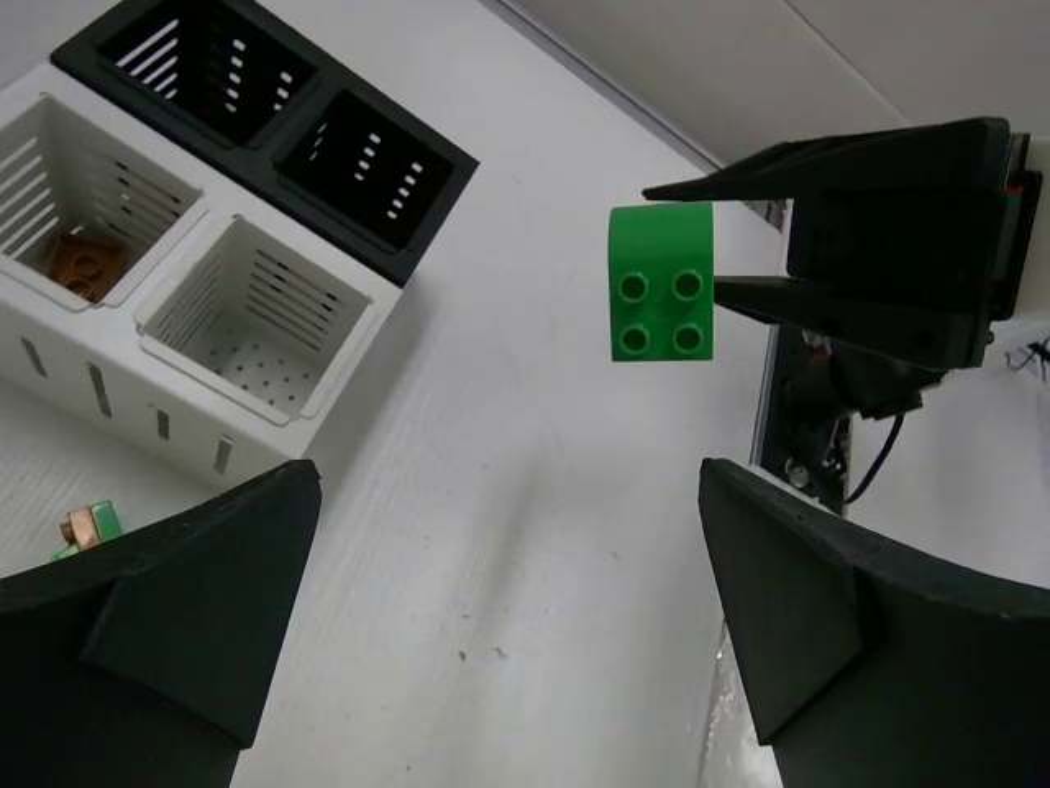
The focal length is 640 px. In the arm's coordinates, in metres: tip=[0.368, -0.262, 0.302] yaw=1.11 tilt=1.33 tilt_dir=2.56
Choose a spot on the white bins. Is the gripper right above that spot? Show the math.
White bins: at (166, 419)
Spot straight below the gripper: (308, 603)
Gap right in the image ≈ -0.087 m
Gap up in the image ≈ 0.070 m
Image right, in the arm's axes = (cos(yaw), sin(yaw)) = (cos(1.11), sin(1.11)) = (0.445, 0.896)
Image up, in the arm's axes = (-sin(yaw), cos(yaw)) = (-0.896, 0.445)
Move = gap right * image right + gap up * image up = -0.087 * (0.445, 0.896) + 0.070 * (-0.896, 0.445) = (-0.101, -0.047) m
New position = tip + move = (0.368, -0.262) + (-0.101, -0.047) = (0.267, -0.309) m
Distance to move = sqrt((-0.101)^2 + (-0.047)^2) = 0.111 m
Lined up (within 0.02 m)? 0.111 >= 0.02, so no
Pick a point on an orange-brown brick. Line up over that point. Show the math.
Orange-brown brick: at (81, 268)
Spot straight below the gripper: (308, 603)
Gap right in the image ≈ -0.151 m
Gap up in the image ≈ 0.169 m
Image right, in the arm's axes = (cos(yaw), sin(yaw)) = (cos(1.11), sin(1.11)) = (0.445, 0.896)
Image up, in the arm's axes = (-sin(yaw), cos(yaw)) = (-0.896, 0.445)
Move = gap right * image right + gap up * image up = -0.151 * (0.445, 0.896) + 0.169 * (-0.896, 0.445) = (-0.219, -0.060) m
New position = tip + move = (0.368, -0.262) + (-0.219, -0.060) = (0.149, -0.322) m
Distance to move = sqrt((-0.219)^2 + (-0.060)^2) = 0.227 m
Lined up already (within 0.02 m)? 0.227 >= 0.02, so no
